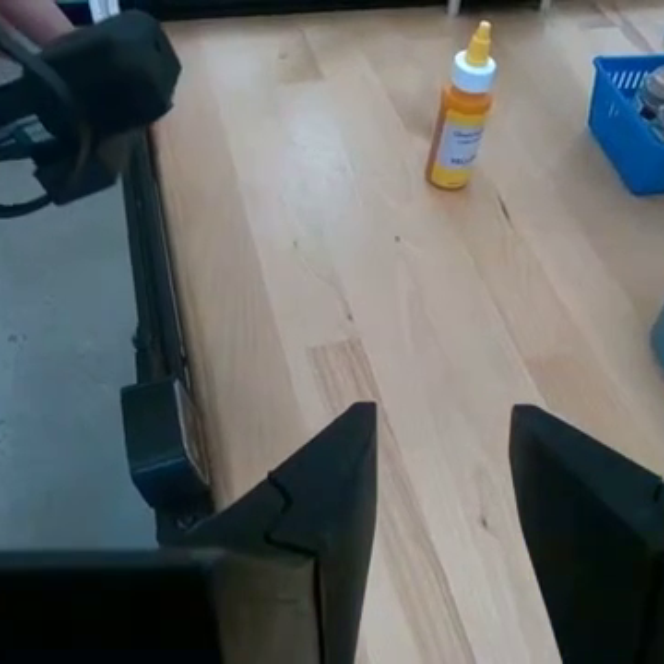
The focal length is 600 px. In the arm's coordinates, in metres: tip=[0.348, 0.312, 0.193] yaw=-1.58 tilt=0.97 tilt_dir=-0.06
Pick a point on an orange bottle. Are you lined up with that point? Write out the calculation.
Orange bottle: at (463, 111)
Going straight down, the gripper lands at: (381, 622)
Gap right in the image ≈ 0.046 m
Gap up in the image ≈ 0.297 m
Image right, in the arm's axes = (cos(yaw), sin(yaw)) = (cos(-1.58), sin(-1.58)) = (-0.009, -1.000)
Image up, in the arm's axes = (-sin(yaw), cos(yaw)) = (1.000, -0.009)
Move = gap right * image right + gap up * image up = 0.046 * (-0.009, -1.000) + 0.297 * (1.000, -0.009) = (0.297, -0.049) m
Goal = tip + move = (0.348, 0.312) + (0.297, -0.049) = (0.645, 0.263) m
Length of the move = sqrt(0.297^2 + (-0.049)^2) = 0.301 m
Lined up (within 0.02 m)? 0.301 >= 0.02, so no
